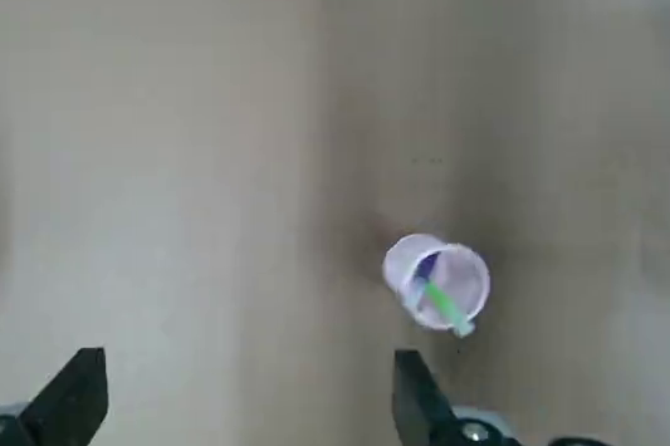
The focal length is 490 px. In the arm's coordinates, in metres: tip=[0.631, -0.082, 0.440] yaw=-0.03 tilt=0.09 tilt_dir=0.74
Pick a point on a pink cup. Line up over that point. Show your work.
Pink cup: at (468, 275)
Going straight down, the gripper lands at: (256, 216)
Error right in the image: about 0.231 m
Error up in the image: about -0.060 m
Image right, in the arm's axes = (cos(yaw), sin(yaw)) = (cos(-0.03), sin(-0.03)) = (1.000, -0.030)
Image up, in the arm's axes = (-sin(yaw), cos(yaw)) = (0.030, 1.000)
Move = error right * image right + error up * image up = 0.231 * (1.000, -0.030) + (-0.060) * (0.030, 1.000) = (0.229, -0.067) m
Target = tip + move = (0.631, -0.082) + (0.229, -0.067) = (0.860, -0.149) m
Length of the move = sqrt(0.229^2 + (-0.067)^2) = 0.239 m
Lined up to begin with (within 0.02 m)? 0.239 >= 0.02, so no
